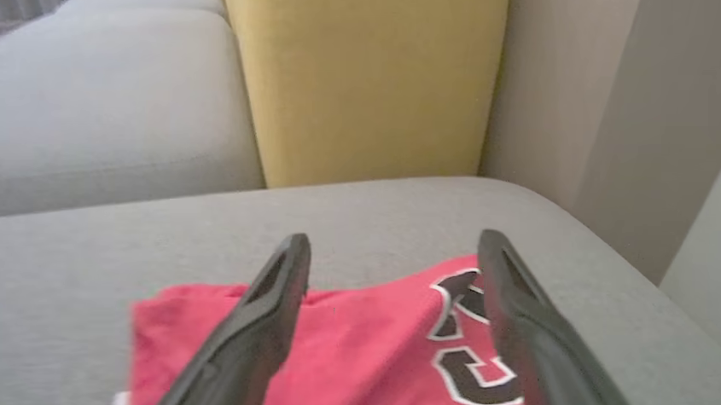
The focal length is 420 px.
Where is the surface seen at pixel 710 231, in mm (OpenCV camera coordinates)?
(493, 41, 551)

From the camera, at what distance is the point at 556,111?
0.48m

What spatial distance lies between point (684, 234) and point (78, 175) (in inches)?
32.20

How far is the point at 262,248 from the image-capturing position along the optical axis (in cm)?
32.3

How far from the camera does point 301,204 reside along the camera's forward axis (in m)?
0.39

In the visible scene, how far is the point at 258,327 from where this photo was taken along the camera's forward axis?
8.1 centimetres

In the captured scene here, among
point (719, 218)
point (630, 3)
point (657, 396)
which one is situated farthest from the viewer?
point (719, 218)

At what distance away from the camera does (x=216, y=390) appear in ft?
0.22

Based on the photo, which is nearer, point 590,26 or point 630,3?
point 630,3

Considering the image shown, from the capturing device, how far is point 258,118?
1.891 feet

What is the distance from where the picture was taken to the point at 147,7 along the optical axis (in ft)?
4.85

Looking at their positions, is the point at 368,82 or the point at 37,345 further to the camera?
the point at 368,82

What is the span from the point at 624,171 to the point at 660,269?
0.25 m

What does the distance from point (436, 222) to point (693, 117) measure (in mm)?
355

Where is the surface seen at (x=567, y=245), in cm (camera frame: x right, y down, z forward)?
(18.0, 3.8, 35.4)

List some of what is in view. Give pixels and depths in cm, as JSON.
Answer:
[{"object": "garment", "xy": [371, 383], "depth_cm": 17.1}]

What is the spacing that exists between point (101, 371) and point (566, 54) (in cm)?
49.6

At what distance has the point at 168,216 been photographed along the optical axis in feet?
1.19
